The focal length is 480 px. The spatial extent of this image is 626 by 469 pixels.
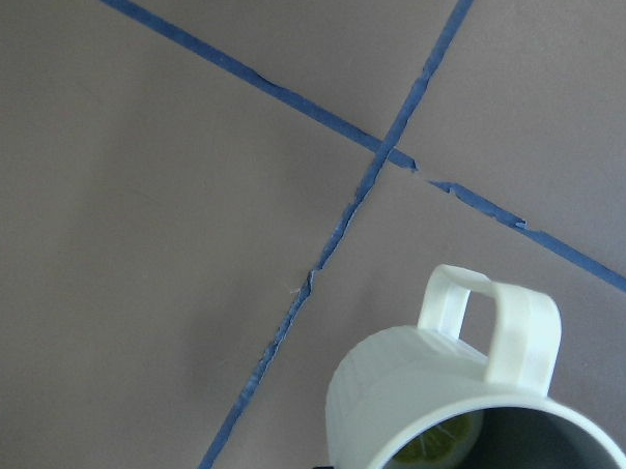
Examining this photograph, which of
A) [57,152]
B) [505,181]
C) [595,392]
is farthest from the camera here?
[595,392]

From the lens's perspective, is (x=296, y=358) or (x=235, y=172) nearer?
(x=235, y=172)

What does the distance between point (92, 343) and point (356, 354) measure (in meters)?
0.25

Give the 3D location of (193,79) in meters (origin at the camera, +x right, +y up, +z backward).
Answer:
(-0.085, 0.110, -0.342)

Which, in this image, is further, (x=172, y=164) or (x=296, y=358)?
(x=296, y=358)

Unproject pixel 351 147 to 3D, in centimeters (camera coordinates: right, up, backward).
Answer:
(2.9, 6.4, -35.6)

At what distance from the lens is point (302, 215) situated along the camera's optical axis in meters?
0.36

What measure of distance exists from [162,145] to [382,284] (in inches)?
7.67

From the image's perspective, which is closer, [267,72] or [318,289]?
[267,72]

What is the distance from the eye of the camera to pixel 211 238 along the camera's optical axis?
36.1 centimetres

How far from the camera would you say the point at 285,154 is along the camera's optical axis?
0.35 m

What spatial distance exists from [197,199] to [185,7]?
0.436 feet

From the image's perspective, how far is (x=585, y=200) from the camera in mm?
374

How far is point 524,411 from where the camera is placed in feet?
0.57

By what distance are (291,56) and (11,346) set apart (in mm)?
303

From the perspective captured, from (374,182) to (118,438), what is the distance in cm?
28.6

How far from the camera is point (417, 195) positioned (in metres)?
0.36

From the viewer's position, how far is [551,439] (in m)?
0.17

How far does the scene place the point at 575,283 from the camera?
384 millimetres

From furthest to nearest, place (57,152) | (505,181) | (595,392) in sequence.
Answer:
1. (595,392)
2. (505,181)
3. (57,152)

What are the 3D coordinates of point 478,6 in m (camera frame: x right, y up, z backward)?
(0.118, 0.163, -0.346)

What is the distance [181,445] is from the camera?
0.39 metres
